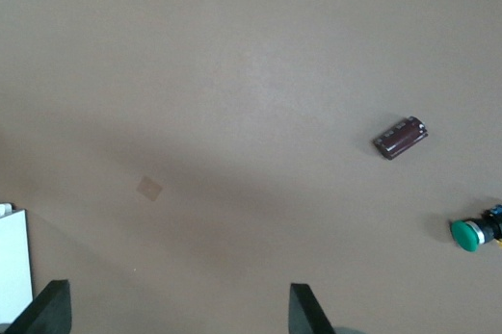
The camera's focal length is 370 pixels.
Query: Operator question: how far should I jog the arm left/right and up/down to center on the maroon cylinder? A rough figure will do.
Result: Correction is 24 cm to the right and 5 cm up.
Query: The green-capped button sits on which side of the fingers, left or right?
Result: Right, judging by the image.
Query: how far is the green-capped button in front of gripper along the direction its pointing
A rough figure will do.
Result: Approximately 26 cm.
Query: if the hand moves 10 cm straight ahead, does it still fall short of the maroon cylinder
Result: yep
